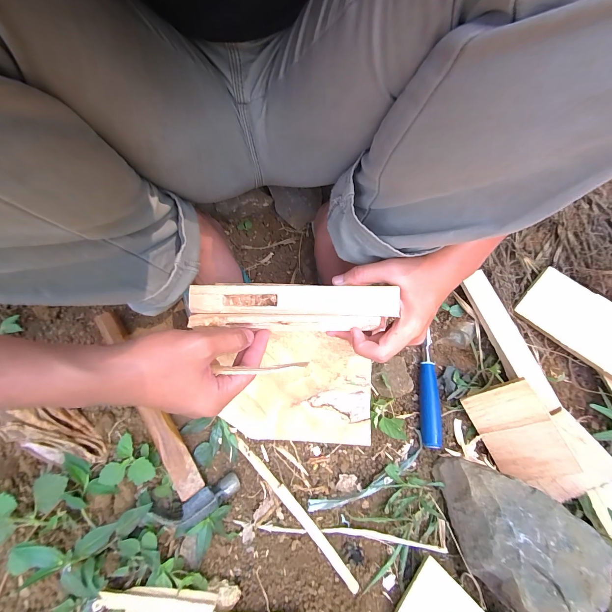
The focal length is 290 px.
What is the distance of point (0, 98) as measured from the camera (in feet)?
0.382

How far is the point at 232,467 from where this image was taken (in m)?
0.371

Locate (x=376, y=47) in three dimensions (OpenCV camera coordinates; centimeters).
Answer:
(4.1, -15.0, 16.8)

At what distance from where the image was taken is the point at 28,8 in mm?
121

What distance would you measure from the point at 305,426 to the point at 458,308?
284 mm

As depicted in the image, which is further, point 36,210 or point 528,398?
point 528,398

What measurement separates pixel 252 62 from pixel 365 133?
139mm

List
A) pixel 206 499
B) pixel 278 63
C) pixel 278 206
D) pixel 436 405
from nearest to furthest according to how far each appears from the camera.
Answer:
pixel 278 63, pixel 206 499, pixel 436 405, pixel 278 206

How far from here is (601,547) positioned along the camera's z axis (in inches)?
11.40

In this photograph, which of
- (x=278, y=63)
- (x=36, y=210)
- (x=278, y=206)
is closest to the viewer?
(x=36, y=210)

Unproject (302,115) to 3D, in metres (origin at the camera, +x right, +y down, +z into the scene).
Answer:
(-0.003, -0.167, 0.254)

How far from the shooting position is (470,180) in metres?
0.177

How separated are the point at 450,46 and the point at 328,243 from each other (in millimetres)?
279

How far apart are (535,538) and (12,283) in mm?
502

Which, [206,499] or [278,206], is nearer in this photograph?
[206,499]

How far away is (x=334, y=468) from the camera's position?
371 mm

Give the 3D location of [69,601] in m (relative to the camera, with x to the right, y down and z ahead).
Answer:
(-0.247, 0.308, 0.302)

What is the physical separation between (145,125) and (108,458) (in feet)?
1.194

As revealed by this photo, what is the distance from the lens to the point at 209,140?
27.1 cm

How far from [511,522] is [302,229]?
0.459 meters

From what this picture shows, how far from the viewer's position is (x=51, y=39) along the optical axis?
5.18 inches

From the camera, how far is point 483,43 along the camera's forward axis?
120mm

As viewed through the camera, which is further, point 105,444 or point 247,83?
point 105,444
